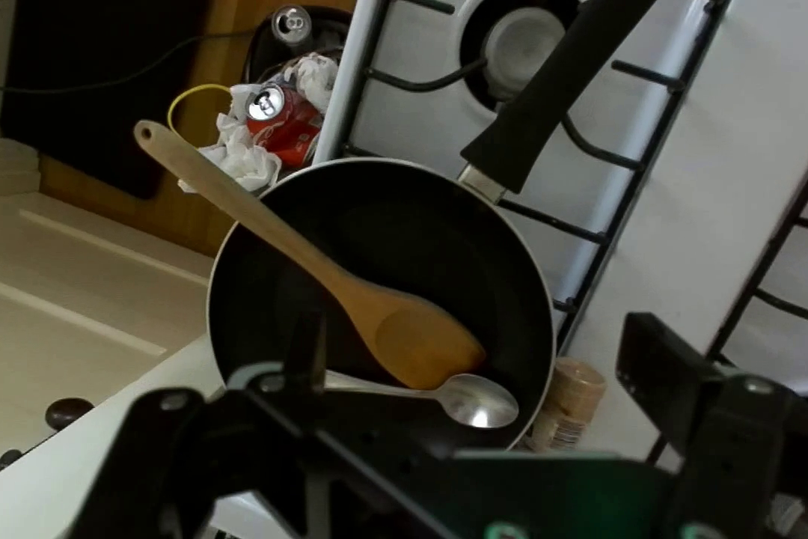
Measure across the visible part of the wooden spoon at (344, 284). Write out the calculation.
True size ≈ 29.7 cm
Opposite edges: (138, 123), (457, 373)
Size in the image = sqrt((457 - 138)^2 + (373 - 123)^2) = 405 px
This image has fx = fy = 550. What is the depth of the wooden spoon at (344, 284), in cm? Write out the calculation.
Depth = focal length * true size / size in the image = 550 * 29.7 / 405 = 40.3 cm
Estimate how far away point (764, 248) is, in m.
0.415
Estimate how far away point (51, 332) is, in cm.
100.0
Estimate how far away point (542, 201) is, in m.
0.444
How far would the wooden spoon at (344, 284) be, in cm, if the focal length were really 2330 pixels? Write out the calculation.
Depth = focal length * true size / size in the image = 2330 * 29.7 / 405 = 170.9 cm
